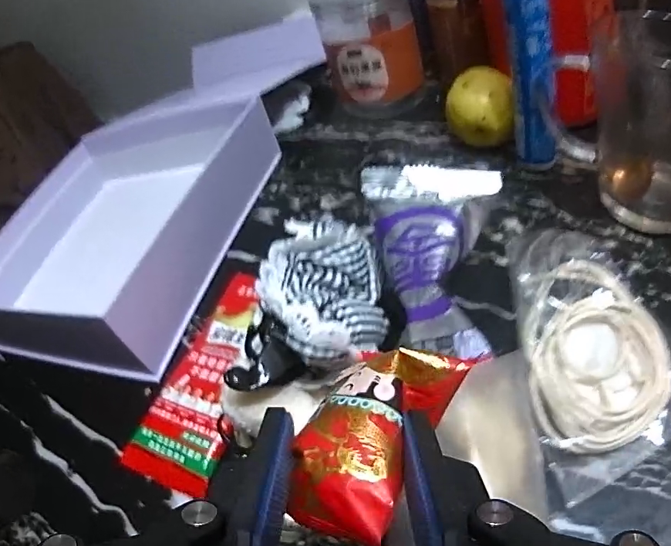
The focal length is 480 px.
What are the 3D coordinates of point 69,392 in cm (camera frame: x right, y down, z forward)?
(-17.7, 7.7, 27.3)

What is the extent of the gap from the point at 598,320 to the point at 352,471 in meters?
0.137

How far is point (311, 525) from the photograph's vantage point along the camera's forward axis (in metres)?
0.109

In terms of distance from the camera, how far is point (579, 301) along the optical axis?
0.188 metres

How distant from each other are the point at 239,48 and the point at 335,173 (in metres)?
0.333

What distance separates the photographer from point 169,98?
0.513 meters

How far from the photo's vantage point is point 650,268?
0.218 metres

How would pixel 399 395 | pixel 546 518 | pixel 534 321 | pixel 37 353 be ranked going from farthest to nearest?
1. pixel 37 353
2. pixel 534 321
3. pixel 546 518
4. pixel 399 395

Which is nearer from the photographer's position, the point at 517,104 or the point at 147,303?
the point at 147,303

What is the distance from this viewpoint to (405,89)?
38.2cm

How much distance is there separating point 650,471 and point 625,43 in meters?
0.225

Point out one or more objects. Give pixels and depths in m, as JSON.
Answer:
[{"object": "purple-and-silver packet", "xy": [419, 256], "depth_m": 0.194}, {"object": "lemon", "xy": [480, 106], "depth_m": 0.294}, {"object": "blue tube", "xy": [527, 62], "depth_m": 0.245}, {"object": "red-and-green sachet", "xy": [195, 402], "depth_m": 0.228}, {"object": "red snack packet", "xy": [357, 456], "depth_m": 0.105}, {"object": "striped cloth", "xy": [326, 286], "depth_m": 0.178}]

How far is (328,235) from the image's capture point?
20.3 centimetres

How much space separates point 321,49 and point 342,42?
20.0 centimetres

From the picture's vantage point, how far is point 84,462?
23.1 cm

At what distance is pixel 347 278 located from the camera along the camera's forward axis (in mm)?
188

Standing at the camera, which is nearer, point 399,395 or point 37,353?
point 399,395

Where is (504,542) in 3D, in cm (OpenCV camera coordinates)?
(2.8, 4.5, 6.6)
